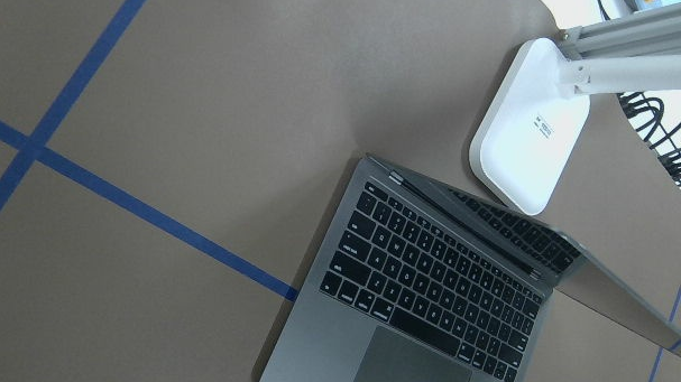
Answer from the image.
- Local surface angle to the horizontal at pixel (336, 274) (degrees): 0
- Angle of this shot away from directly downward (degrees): 34
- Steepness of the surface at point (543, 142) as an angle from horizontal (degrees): 3
